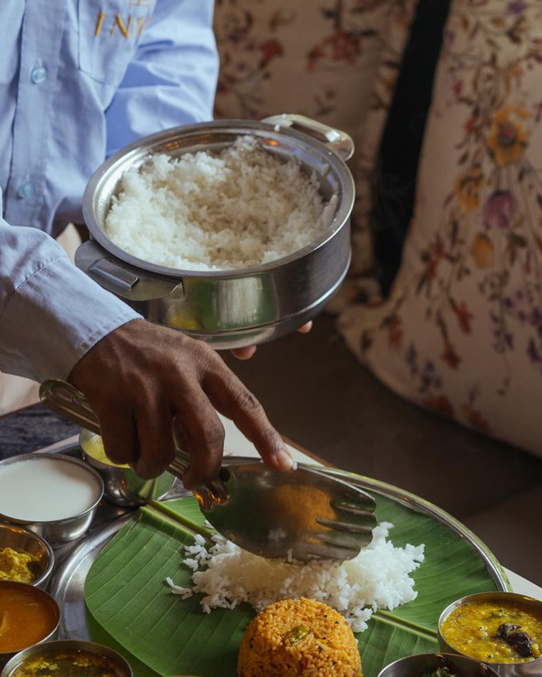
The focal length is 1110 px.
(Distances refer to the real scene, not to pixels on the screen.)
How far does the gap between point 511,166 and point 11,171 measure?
0.84 metres

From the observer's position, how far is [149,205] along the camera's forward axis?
1148 mm

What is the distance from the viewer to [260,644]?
0.97 metres

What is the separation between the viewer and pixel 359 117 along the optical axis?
2.23m

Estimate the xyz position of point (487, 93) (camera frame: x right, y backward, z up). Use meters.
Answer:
(0.37, -1.89, 0.42)

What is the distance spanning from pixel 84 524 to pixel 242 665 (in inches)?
9.8

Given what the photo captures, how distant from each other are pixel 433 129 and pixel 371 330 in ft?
1.30

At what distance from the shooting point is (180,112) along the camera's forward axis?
158 cm

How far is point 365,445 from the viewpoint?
194 cm

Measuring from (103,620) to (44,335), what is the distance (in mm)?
272

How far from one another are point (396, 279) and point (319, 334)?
0.19 meters

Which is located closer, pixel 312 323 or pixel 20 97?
pixel 20 97

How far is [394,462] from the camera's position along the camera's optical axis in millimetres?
1905

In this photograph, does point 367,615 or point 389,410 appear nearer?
point 367,615

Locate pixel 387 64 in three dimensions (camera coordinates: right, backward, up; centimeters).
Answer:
(22, -216, 53)

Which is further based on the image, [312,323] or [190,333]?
[312,323]

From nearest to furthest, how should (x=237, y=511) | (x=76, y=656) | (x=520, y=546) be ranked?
(x=76, y=656)
(x=237, y=511)
(x=520, y=546)

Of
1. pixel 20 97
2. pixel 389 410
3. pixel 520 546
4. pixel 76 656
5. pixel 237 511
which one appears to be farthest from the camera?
pixel 389 410

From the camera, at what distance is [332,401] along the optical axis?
2.05 metres

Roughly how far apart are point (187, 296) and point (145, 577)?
286 millimetres

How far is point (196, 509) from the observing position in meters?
1.20

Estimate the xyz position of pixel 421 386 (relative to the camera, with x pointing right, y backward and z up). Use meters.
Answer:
(0.27, -1.99, -0.09)

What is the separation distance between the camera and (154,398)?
94 cm
